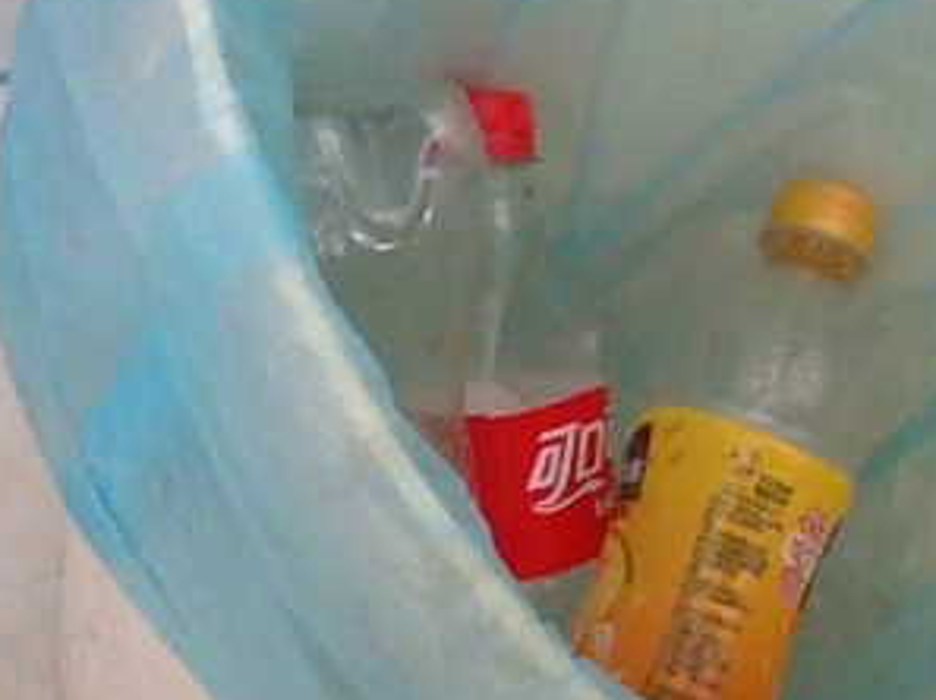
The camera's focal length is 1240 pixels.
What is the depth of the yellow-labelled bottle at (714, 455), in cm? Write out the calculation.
Actual size ≈ 5.9 cm
Edge pixels: (635, 428), (849, 501)
Apparent size = √((849 - 635)² + (501 - 428)²) = 226 px
Depth = focal length × actual size / apparent size = 1240 × 5.9 / 226 = 32.4 cm
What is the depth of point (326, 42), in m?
0.269
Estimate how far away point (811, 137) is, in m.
0.335
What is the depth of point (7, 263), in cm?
14.4
